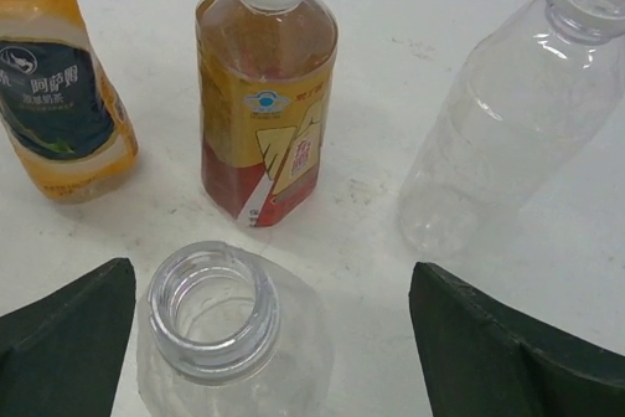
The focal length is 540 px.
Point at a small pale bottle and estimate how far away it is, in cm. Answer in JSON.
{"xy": [540, 82], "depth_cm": 20.5}
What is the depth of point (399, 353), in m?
0.318
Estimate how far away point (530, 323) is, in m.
0.099
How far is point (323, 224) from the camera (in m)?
0.353
